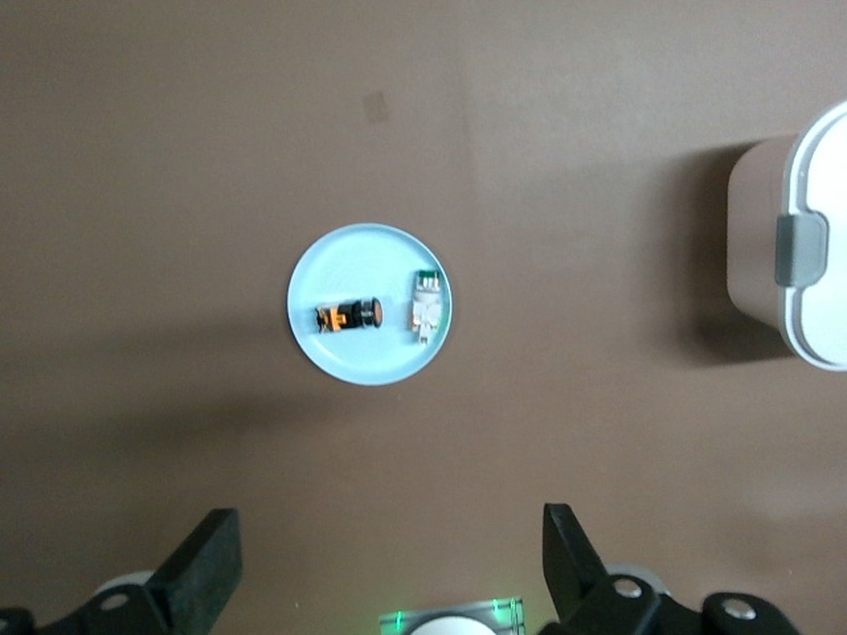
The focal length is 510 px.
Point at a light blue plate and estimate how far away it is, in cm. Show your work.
Location: (360, 261)
Endpoints: (287, 304), (450, 304)
Span in pixels = 450 - 287 = 163 px
True span ≈ 18.4 cm
Distance from the camera = focal length * true span / span in pixels = 510 * 18.4 / 163 = 57.6 cm
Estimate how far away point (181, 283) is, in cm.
58.1
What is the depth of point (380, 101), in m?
0.544
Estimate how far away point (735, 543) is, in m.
0.680
